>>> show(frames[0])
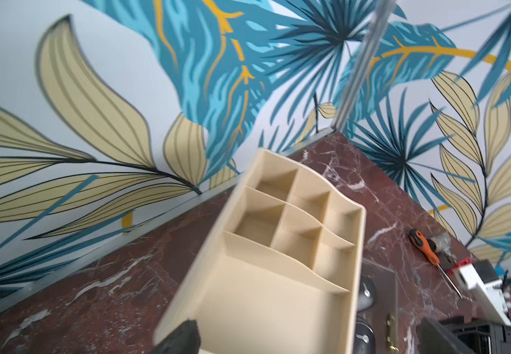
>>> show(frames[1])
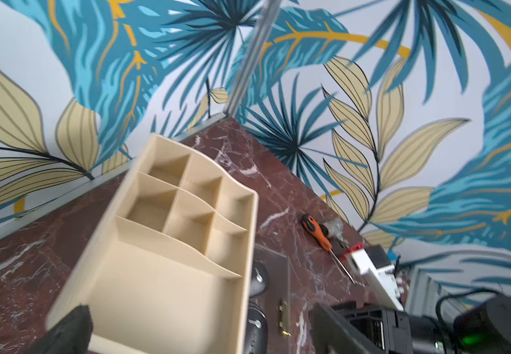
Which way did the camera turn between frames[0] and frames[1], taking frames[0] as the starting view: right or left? Right
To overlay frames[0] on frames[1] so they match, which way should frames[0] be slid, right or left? Left
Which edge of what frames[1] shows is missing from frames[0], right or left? Right
